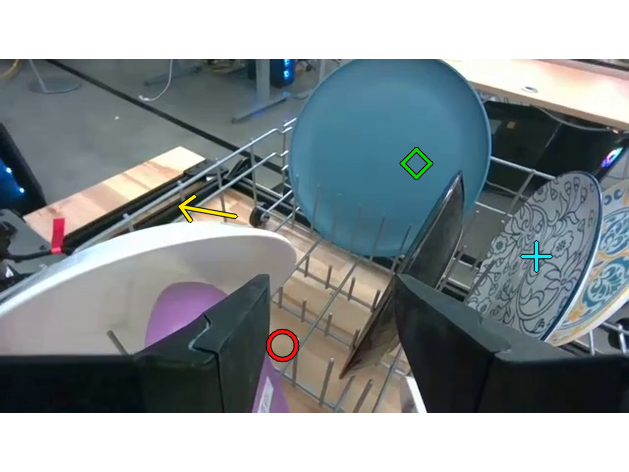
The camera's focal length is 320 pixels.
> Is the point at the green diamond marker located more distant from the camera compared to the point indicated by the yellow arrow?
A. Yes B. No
B
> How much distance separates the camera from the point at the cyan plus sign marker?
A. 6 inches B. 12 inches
B
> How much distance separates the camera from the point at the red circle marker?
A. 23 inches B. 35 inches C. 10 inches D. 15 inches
D
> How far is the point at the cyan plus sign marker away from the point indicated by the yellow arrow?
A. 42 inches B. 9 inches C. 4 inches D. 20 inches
D
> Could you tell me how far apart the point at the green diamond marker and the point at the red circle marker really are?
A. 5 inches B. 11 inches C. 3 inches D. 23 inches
B
